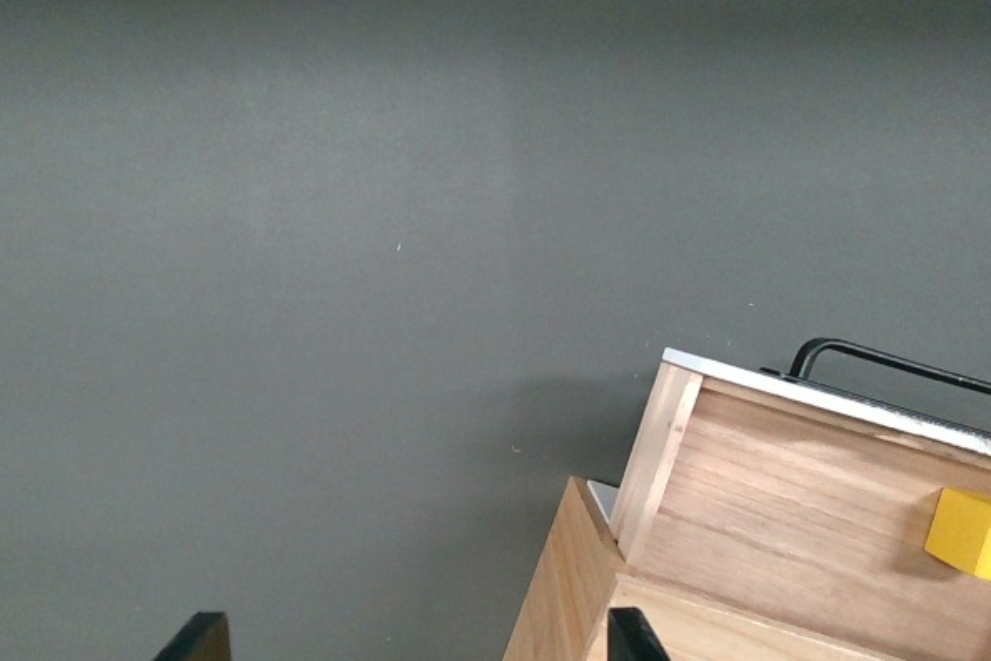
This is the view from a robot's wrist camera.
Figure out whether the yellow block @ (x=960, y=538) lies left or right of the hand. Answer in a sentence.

Compared with the jaws, the yellow block @ (x=960, y=538) is off to the right.

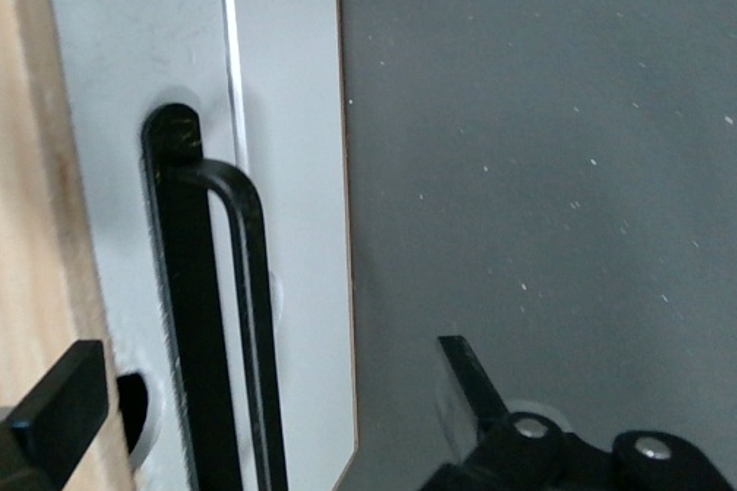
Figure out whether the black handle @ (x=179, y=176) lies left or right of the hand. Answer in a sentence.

Compared with the jaws, the black handle @ (x=179, y=176) is off to the left.

